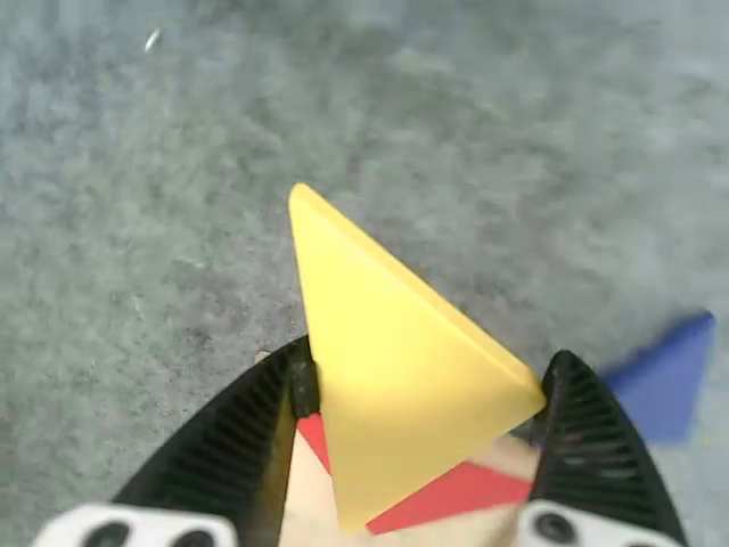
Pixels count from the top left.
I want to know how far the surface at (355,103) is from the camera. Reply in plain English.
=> It's roughly 127mm from the lens.
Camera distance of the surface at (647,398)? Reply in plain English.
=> It's 155mm away.
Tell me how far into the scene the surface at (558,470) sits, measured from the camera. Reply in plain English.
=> 87mm, roughly.
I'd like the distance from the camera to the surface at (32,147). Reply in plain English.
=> It's roughly 138mm from the lens.
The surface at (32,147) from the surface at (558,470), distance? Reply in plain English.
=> Roughly 149mm.
